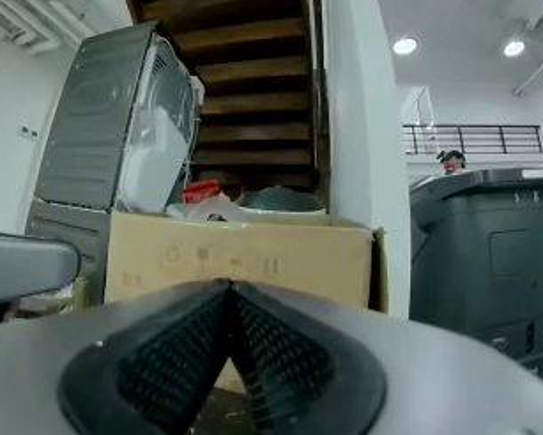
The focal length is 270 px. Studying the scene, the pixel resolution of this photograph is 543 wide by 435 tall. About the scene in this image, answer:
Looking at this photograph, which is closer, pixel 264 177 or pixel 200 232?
pixel 200 232

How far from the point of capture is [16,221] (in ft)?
6.123

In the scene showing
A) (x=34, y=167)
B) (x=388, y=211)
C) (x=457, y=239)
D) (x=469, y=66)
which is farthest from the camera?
(x=469, y=66)

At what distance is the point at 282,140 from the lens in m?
2.115

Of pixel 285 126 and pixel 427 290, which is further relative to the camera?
pixel 285 126

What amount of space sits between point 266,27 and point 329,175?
137.3 cm

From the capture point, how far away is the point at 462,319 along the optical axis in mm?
688

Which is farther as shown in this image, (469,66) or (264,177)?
(469,66)

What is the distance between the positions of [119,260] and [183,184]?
74.8 centimetres

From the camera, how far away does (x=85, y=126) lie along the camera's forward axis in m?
0.851

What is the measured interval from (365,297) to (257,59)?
5.787 ft

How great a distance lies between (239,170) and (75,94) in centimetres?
168.7

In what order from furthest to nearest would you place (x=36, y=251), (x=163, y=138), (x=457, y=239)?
(x=163, y=138) > (x=457, y=239) > (x=36, y=251)

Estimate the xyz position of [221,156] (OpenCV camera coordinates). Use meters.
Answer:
(-0.451, -0.552, 2.369)

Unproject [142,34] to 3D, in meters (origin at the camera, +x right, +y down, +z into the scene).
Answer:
(-0.536, -0.750, 0.856)

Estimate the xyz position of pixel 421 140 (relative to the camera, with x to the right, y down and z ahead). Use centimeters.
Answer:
(347.5, -159.8, 561.8)

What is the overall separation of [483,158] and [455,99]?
1416mm

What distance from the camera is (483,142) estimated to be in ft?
16.324

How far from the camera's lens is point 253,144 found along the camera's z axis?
89.06 inches

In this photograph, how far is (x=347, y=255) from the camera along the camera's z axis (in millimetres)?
441

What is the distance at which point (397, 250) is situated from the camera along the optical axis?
2.024ft

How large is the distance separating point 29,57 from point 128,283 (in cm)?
274.4

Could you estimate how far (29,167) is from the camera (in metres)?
1.898
